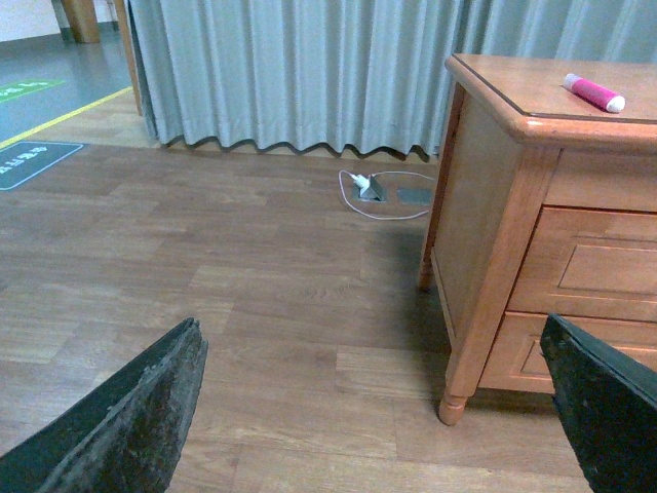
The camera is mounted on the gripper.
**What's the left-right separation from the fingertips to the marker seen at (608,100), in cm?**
About 26.3 cm to the right, I think.

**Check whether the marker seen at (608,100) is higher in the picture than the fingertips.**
Yes.

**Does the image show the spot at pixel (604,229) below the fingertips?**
No.

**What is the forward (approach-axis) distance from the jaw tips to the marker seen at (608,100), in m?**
0.337 m.

